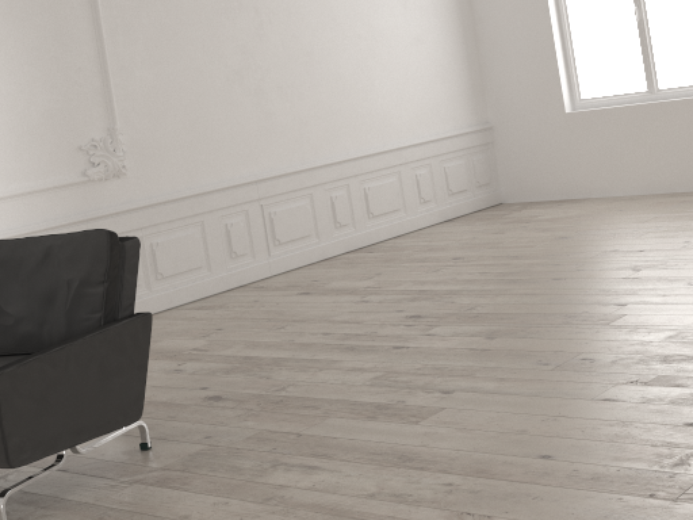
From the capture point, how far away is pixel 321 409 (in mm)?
5468

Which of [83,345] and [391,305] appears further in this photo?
[391,305]

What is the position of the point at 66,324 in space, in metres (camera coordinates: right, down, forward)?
(-1.16, 0.26, 5.09)

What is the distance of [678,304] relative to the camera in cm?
635

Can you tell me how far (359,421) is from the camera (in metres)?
5.18

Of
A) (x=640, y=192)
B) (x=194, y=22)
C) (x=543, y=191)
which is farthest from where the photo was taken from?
(x=543, y=191)

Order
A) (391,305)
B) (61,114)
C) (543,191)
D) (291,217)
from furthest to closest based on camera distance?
(543,191) → (291,217) → (61,114) → (391,305)

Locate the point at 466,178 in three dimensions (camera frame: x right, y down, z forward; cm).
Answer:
(115, -79, 1151)

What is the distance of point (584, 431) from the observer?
456cm

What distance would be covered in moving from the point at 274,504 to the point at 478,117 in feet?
25.8

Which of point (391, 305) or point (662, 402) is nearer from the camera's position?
point (662, 402)

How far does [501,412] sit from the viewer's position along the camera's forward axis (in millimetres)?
4975

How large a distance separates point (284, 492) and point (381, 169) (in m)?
6.37

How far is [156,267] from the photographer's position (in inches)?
345

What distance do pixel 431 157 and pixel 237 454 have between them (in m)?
6.47

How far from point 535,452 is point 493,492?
376 mm

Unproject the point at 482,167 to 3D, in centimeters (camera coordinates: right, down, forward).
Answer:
(133, -91, 1171)

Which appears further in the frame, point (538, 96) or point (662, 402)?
point (538, 96)

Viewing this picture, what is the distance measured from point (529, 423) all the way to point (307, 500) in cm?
97

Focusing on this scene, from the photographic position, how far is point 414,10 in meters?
11.0

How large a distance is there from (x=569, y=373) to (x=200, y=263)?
4.25 m

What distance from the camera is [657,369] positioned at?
521 centimetres

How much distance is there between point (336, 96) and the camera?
10.2 meters
